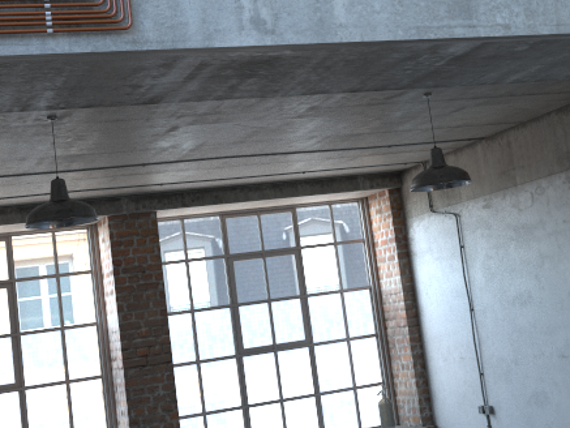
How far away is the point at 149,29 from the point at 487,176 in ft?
26.0

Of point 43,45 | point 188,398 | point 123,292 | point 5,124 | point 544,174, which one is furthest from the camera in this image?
point 188,398

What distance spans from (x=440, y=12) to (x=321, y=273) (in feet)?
31.4

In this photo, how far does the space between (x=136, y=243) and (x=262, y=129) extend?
12.2ft

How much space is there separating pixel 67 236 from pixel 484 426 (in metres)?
5.21

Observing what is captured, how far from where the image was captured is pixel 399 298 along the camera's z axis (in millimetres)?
14191

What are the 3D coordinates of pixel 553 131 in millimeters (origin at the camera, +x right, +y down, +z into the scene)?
(2566, -786, 10885)

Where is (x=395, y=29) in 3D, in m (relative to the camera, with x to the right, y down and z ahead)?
(0.50, -0.83, 5.11)

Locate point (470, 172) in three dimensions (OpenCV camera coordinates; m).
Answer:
(2.02, -0.45, 12.52)

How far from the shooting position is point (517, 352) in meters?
12.0

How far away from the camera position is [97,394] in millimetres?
13551

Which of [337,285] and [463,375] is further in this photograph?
[337,285]

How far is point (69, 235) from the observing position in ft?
44.9

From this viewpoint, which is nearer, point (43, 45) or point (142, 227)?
point (43, 45)

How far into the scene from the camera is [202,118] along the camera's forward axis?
897cm

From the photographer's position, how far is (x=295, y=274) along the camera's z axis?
14503 millimetres

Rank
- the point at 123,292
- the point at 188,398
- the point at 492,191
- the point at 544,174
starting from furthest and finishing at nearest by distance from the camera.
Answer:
the point at 188,398
the point at 123,292
the point at 492,191
the point at 544,174

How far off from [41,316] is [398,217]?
435 cm

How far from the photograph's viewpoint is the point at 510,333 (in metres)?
12.0

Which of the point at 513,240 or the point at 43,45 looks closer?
the point at 43,45

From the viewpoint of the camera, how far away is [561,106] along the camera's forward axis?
1070cm

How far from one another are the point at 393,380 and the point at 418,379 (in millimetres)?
666

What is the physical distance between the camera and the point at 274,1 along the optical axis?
4.94 metres
